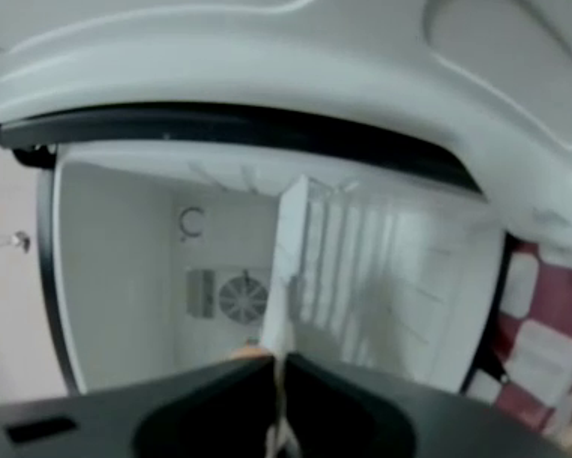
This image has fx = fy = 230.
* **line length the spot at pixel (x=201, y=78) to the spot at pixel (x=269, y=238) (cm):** 29.3
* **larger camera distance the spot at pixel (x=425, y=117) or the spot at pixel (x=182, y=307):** spot at pixel (x=182, y=307)
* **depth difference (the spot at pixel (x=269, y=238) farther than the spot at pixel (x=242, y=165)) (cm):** 19.6
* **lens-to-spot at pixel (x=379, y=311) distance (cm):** 37.7
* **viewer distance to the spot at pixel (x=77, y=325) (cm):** 14.1
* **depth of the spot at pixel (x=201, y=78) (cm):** 6.7
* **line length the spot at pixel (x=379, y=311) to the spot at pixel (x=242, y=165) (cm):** 35.5
